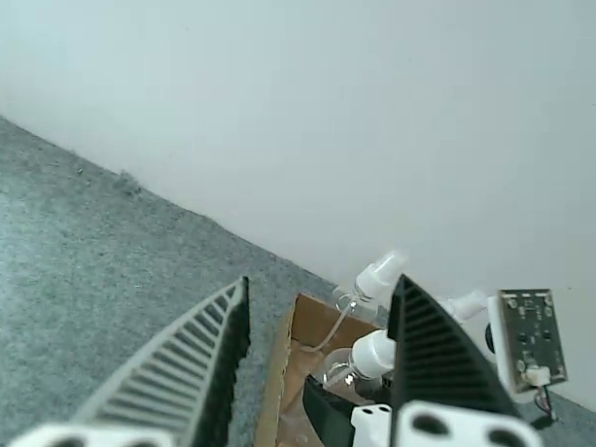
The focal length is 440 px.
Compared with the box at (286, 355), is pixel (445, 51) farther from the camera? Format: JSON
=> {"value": true}
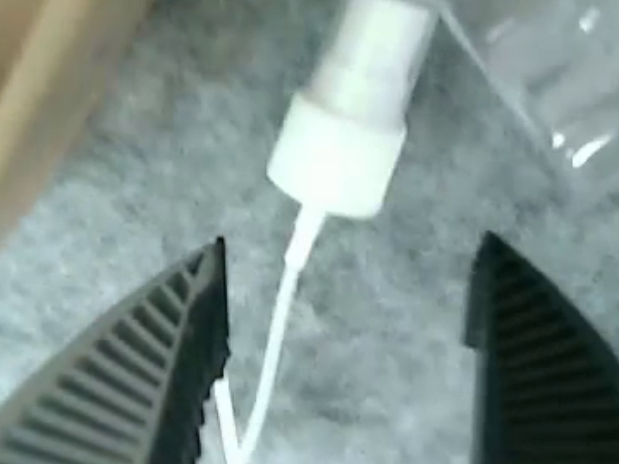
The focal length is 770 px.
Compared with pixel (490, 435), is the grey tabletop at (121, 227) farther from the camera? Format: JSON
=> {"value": true}
